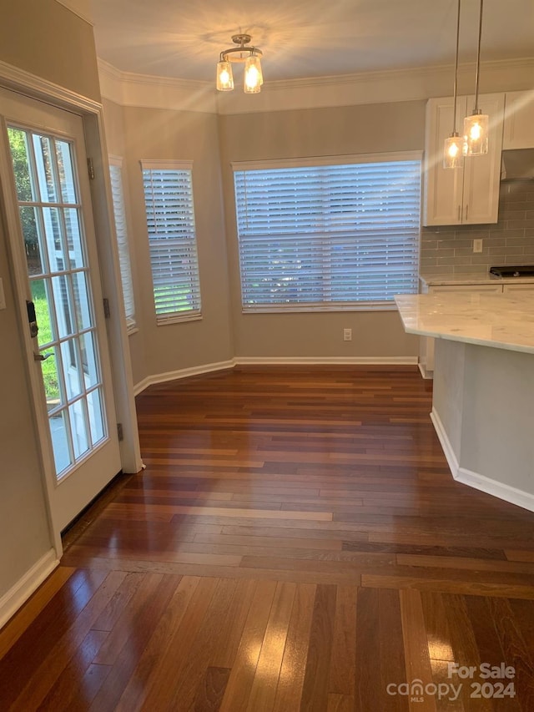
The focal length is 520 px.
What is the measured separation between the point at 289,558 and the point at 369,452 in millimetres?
1218

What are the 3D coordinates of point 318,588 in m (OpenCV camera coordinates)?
(0.21, 0.94, 2.13)

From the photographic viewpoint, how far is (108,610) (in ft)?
6.77

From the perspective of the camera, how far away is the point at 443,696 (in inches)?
64.1

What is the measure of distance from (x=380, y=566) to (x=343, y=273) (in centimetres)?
356

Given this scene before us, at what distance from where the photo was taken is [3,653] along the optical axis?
1.87 meters

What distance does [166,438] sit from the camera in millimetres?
3805

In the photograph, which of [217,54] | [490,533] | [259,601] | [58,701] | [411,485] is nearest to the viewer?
[58,701]

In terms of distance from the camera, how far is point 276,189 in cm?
524

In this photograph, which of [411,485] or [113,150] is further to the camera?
[113,150]

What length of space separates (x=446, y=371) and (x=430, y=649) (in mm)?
1856

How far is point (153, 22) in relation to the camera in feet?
11.3

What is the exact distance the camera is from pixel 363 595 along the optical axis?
2078mm

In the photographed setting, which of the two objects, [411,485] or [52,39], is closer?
[52,39]

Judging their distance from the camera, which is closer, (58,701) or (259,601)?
(58,701)

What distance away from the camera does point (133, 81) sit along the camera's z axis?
4570 mm

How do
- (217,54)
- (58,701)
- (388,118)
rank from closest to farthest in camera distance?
(58,701), (217,54), (388,118)

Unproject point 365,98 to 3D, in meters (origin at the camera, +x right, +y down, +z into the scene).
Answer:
(0.91, -2.38, 4.85)

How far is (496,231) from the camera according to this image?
4.91 metres

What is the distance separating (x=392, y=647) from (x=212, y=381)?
140 inches

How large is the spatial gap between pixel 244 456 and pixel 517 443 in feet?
5.38

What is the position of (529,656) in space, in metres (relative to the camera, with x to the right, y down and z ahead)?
(0.88, 1.01, 1.76)

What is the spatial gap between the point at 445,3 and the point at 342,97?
1.69 m
